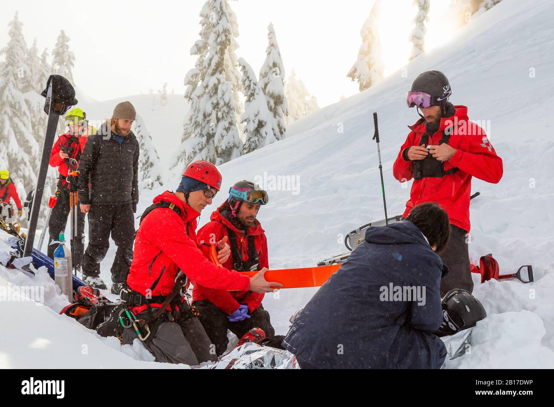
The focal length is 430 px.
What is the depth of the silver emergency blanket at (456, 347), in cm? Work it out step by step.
Edges: (440, 338), (473, 328)
Physical span ~ 24.5 cm
Span in the image = sqrt((473 - 440)**2 + (338 - 328)**2) = 34 px
Depth = focal length * physical span / span in the image = 430 * 24.5 / 34 = 309.9 cm
